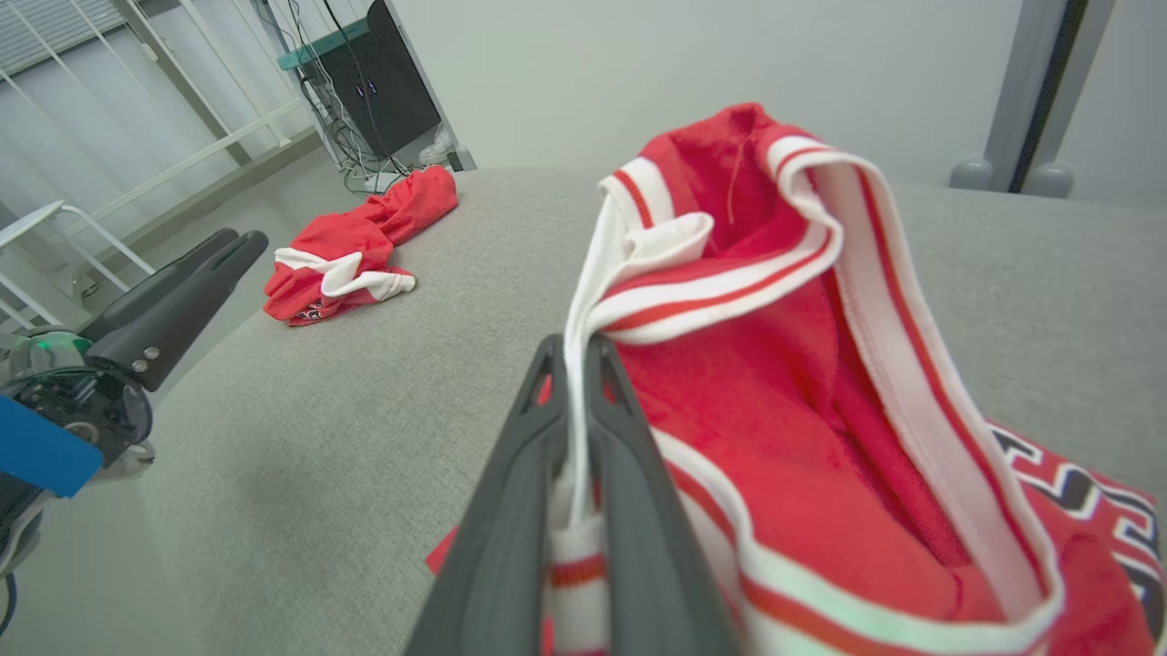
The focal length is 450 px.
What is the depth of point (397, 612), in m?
0.197
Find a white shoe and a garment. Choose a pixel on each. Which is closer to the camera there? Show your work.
White shoe: at (435, 151), depth ≈ 166.6 cm
Garment: at (334, 276), depth ≈ 37.0 cm
Compare the depths: 37.0 < 166.6
Answer: garment
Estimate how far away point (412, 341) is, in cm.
33.0
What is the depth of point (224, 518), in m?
0.275
